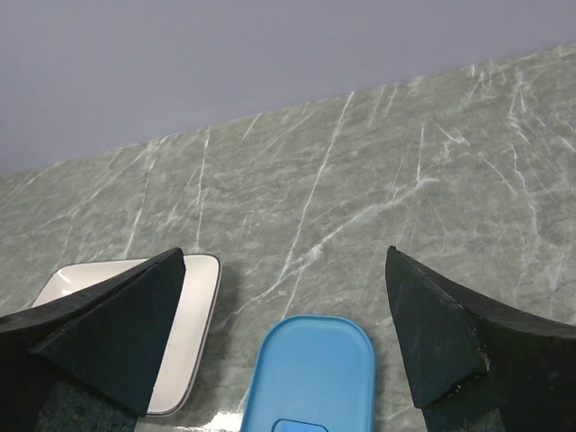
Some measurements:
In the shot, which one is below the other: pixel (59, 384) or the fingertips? pixel (59, 384)
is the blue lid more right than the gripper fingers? yes
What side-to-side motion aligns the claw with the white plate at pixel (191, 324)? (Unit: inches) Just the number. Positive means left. +4
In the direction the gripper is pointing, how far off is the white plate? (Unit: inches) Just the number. 2
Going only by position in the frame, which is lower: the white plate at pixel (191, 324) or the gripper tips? the white plate at pixel (191, 324)
